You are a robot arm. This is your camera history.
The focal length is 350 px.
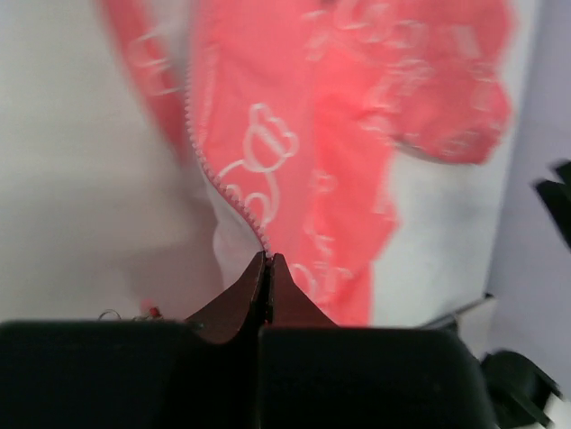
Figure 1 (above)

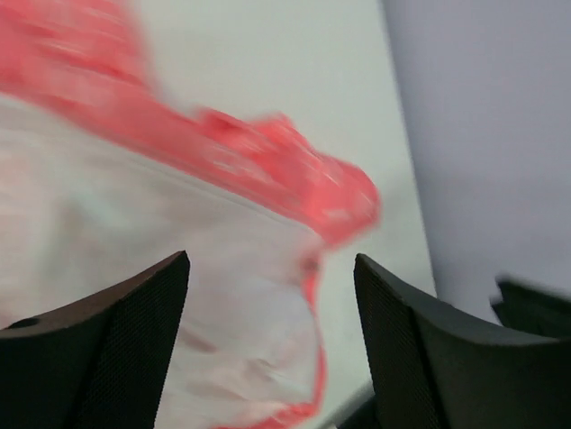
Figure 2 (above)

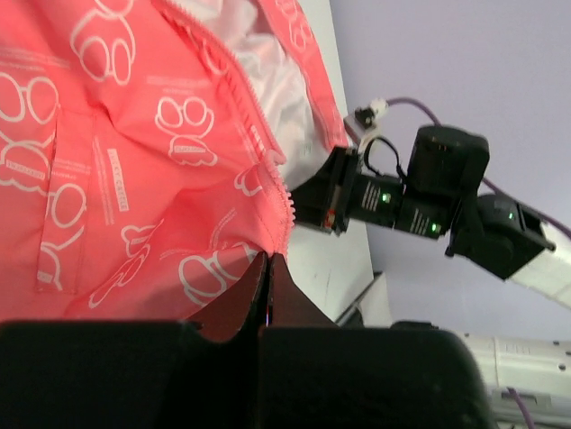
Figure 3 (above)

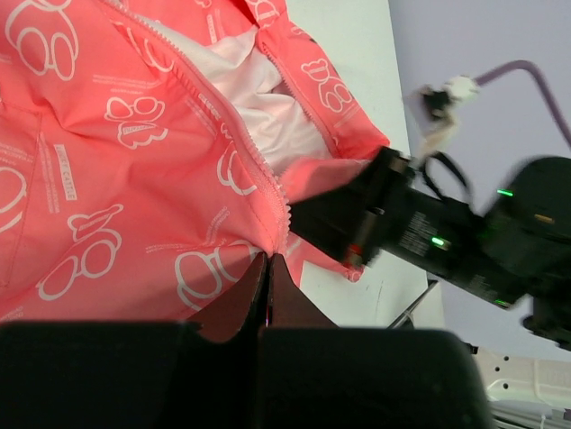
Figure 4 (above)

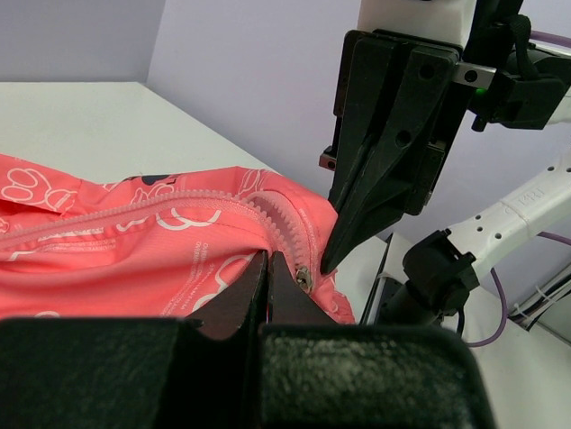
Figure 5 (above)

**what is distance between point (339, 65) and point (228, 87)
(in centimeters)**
25.3 cm

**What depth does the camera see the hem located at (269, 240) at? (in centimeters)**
15.1 cm

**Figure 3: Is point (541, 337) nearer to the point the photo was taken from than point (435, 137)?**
no

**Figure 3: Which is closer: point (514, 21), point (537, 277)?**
point (537, 277)

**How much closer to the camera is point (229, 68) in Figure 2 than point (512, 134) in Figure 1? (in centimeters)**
24.3 cm

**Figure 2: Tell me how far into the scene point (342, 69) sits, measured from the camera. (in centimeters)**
55.3 cm

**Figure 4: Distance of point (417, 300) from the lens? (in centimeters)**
74.6 cm

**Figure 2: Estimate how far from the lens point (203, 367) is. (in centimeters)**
37.2 cm

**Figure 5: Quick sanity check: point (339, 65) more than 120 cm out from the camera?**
no

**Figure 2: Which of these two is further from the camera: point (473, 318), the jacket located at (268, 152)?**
the jacket located at (268, 152)

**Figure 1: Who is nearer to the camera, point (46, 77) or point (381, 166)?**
point (46, 77)

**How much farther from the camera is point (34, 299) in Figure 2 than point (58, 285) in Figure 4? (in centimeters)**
11.2 cm

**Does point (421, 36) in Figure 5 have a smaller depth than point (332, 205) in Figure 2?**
yes

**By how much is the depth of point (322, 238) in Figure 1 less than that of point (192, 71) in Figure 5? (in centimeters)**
51.3 cm

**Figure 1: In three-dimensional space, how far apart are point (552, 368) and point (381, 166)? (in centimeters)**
61.9 cm

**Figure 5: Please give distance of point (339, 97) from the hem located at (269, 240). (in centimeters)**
10.0 cm

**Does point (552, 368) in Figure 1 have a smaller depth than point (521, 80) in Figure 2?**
no

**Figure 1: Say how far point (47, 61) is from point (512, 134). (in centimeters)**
74.0 cm

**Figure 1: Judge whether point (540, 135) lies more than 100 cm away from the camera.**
no

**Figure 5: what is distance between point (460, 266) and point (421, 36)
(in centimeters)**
32.1 cm

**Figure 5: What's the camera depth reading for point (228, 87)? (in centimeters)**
79.2 cm

